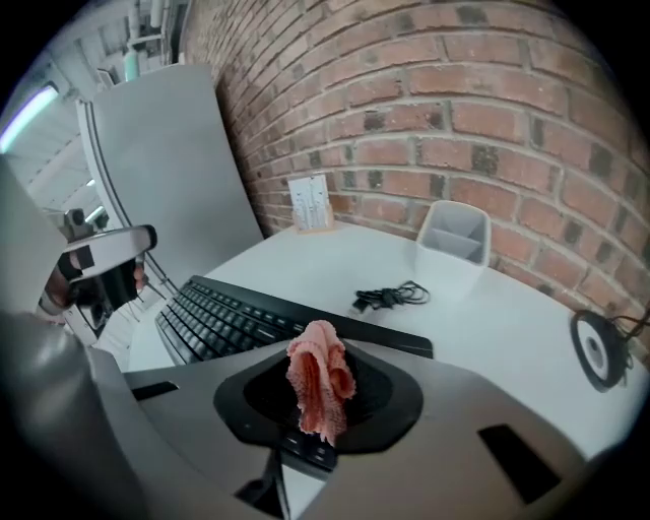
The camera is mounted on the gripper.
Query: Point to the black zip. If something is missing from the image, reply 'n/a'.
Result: n/a
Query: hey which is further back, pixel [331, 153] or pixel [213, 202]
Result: pixel [213, 202]
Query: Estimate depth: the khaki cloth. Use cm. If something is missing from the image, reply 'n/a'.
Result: n/a
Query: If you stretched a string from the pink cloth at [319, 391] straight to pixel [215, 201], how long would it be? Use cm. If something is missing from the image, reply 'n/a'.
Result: approx. 72.7 cm
